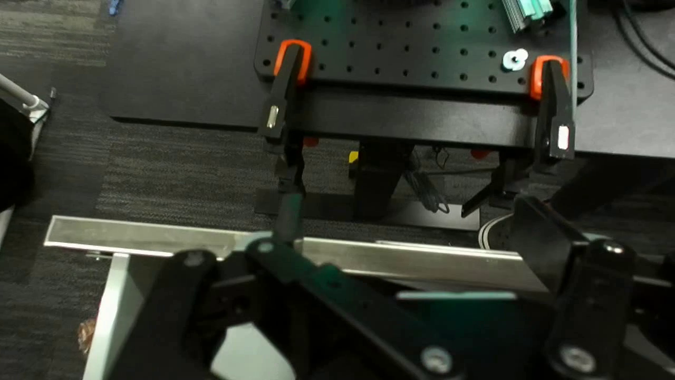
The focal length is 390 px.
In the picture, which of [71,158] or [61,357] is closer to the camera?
[61,357]

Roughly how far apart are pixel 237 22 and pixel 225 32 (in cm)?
1.6

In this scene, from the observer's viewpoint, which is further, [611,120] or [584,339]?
[611,120]

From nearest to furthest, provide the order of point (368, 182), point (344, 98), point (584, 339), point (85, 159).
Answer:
1. point (584, 339)
2. point (344, 98)
3. point (368, 182)
4. point (85, 159)

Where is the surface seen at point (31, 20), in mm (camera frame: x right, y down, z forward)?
(-1099, -610, 1387)

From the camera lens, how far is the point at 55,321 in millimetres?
1109

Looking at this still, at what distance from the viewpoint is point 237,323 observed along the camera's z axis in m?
0.116

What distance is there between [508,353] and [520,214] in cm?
9.0

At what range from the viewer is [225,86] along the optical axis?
1.232 feet

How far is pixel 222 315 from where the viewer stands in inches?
4.46

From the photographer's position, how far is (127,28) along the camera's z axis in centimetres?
39.5

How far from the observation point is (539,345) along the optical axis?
0.077m

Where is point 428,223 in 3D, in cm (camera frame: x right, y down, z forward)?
(26.0, 9.4, 112.6)

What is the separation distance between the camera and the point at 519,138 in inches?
13.91

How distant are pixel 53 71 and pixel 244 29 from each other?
1.314m

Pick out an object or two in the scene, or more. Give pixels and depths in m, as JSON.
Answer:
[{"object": "plate", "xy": [393, 58], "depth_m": 0.360}, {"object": "black table", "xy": [184, 68], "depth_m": 0.381}]

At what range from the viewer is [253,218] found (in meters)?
1.181

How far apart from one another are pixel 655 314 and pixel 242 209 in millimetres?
1143
